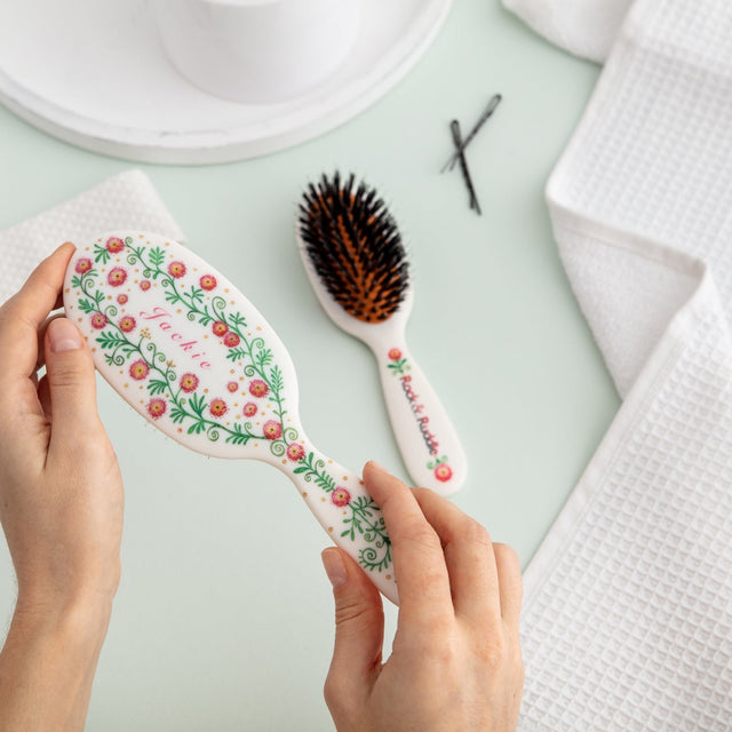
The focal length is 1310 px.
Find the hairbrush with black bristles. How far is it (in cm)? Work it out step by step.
Position in the image: (378, 315)
Edge pixels: (323, 177), (448, 493)
Apparent span = √((448 - 323)² + (493 - 177)²) = 340 px
Real span ≈ 16.6 cm
Depth = focal length · real span / apparent span = 1310 · 16.6 / 340 = 64.0 cm
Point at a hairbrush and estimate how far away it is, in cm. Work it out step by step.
Position in the image: (212, 375)
Edge pixels: (81, 245), (394, 598)
Apparent span = √((394 - 81)² + (598 - 245)²) = 472 px
Real span ≈ 19.7 cm
Depth = focal length · real span / apparent span = 1310 · 19.7 / 472 = 54.7 cm
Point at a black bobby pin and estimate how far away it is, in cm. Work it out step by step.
Position in the image: (464, 165)
Edge pixels: (453, 120), (478, 214)
Apparent span = √((478 - 453)² + (214 - 120)²) = 97 px
Real span ≈ 5.2 cm
Depth = focal length · real span / apparent span = 1310 · 5.2 / 97 = 70.2 cm
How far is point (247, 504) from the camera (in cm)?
64.0
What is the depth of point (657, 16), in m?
0.703
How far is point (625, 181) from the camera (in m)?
0.692
